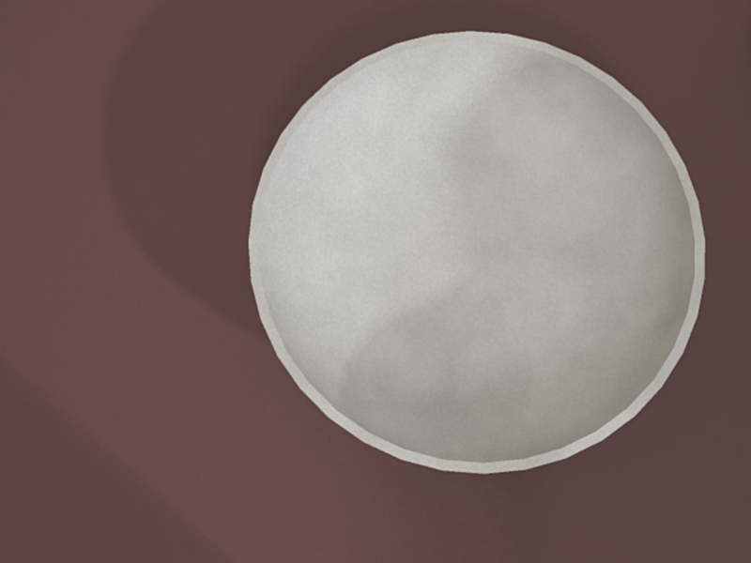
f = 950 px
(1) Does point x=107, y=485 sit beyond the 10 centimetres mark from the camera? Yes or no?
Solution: Yes
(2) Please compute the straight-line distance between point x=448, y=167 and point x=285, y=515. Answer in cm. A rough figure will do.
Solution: 13 centimetres
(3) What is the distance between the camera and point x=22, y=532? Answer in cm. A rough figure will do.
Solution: 30 centimetres
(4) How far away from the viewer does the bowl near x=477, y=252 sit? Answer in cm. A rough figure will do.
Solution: 32 centimetres
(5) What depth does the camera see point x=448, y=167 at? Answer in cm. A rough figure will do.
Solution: 32 centimetres
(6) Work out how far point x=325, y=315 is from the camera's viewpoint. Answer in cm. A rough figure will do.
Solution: 30 centimetres
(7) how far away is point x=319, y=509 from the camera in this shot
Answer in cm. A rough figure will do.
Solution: 30 centimetres
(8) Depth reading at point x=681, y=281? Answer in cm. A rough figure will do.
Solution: 29 centimetres
